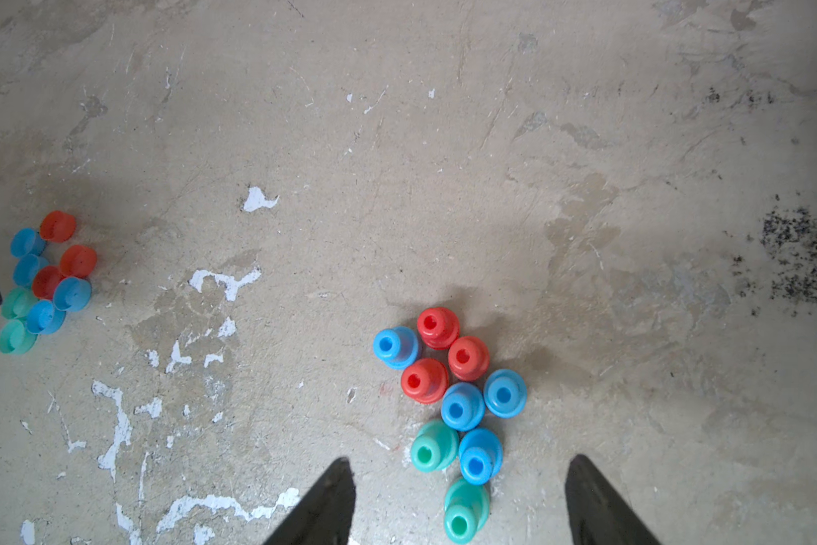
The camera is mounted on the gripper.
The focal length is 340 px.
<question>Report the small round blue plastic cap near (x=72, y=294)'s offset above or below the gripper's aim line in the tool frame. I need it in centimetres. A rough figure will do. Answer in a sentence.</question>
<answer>In the gripper's own frame, the vertical correction needed to align with the small round blue plastic cap near (x=72, y=294) is 4 centimetres down.</answer>
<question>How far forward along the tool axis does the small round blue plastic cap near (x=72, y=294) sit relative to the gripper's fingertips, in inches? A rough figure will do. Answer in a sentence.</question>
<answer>The small round blue plastic cap near (x=72, y=294) lies ahead of the gripper tips, along the gripper axis, by 7 inches.</answer>
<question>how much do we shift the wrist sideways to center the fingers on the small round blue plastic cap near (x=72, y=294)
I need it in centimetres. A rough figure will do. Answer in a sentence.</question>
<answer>The arm's lateral step to align the jaws with the small round blue plastic cap near (x=72, y=294) is 31 centimetres to the left.</answer>
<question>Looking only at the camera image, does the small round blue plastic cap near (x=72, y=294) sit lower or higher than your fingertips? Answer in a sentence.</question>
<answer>The small round blue plastic cap near (x=72, y=294) is higher in the camera image.</answer>
